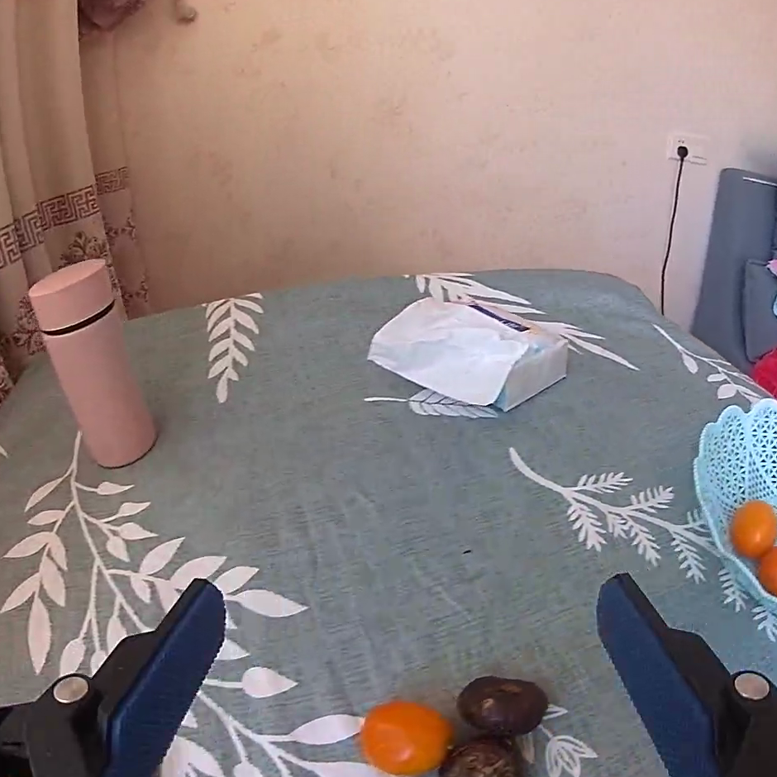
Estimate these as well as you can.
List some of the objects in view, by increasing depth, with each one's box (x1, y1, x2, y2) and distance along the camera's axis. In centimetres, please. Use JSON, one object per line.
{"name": "orange fruit", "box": [359, 700, 454, 776], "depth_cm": 19.6}
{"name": "dark brown mushroom", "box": [457, 676, 548, 736], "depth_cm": 20.5}
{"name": "pink thermos bottle", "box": [29, 260, 156, 468], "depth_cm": 29.3}
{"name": "tissue pack", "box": [368, 298, 568, 411], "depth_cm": 40.2}

